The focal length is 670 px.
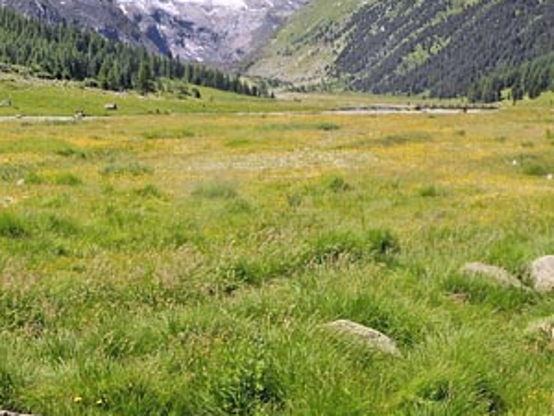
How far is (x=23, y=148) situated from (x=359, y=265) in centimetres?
3306

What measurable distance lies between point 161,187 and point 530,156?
2394 centimetres

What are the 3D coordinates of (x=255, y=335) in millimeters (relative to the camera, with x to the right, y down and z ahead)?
(-317, 1573, 8560)

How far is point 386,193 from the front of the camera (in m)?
24.7

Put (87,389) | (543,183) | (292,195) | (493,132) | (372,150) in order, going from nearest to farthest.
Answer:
(87,389) < (292,195) < (543,183) < (372,150) < (493,132)

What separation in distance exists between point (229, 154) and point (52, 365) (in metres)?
33.9

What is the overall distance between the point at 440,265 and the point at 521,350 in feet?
12.7

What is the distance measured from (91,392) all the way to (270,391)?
1.91 meters

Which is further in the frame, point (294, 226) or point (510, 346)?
point (294, 226)

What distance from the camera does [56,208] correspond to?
60.0ft

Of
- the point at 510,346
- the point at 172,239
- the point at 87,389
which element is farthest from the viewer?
the point at 172,239

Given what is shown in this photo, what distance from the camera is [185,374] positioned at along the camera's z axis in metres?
7.56

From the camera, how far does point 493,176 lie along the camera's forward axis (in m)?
30.6

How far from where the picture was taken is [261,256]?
13.5 metres

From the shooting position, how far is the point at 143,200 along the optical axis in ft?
68.8

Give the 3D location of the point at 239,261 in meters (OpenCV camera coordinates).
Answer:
(-0.78, 0.99, 12.82)

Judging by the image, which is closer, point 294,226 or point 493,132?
point 294,226

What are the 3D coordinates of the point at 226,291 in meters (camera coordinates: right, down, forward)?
(-0.95, 1.43, 11.86)

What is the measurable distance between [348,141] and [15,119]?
4341 centimetres

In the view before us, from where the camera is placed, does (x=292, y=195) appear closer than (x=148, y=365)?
No

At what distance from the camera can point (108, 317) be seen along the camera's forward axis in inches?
386

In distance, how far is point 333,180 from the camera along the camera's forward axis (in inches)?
1047

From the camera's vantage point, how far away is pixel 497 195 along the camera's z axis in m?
25.0
